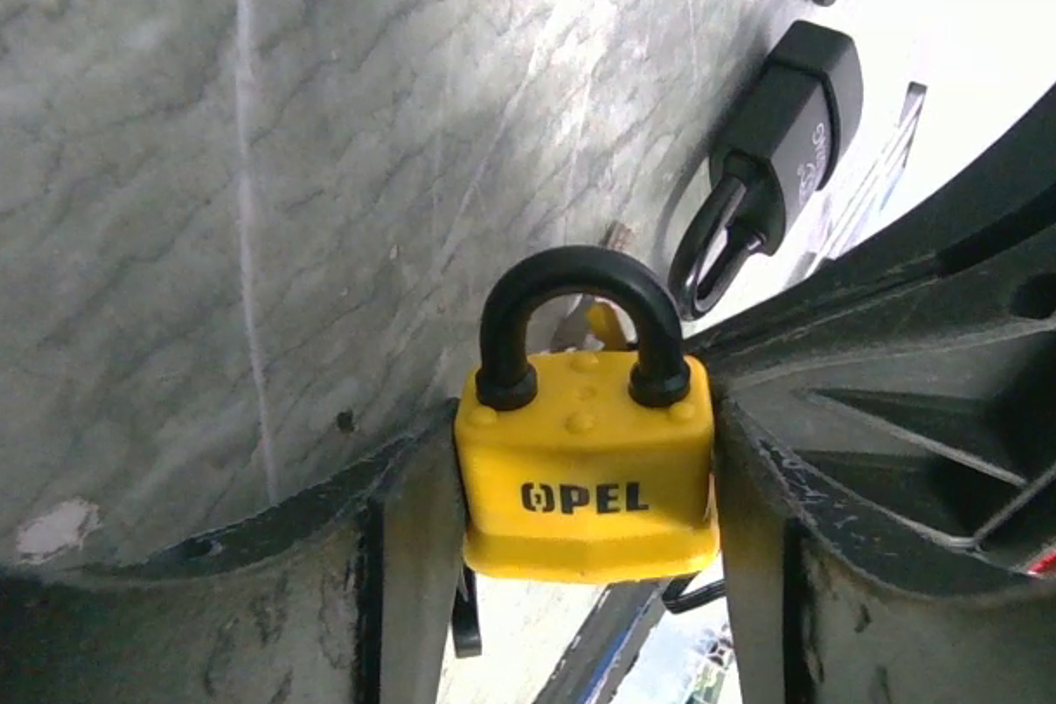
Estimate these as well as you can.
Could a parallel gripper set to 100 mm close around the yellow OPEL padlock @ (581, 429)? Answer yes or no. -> Yes.
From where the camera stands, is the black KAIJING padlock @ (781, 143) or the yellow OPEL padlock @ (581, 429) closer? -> That's the yellow OPEL padlock.
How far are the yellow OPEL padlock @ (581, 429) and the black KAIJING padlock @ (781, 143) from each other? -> Just about 0.116 m.
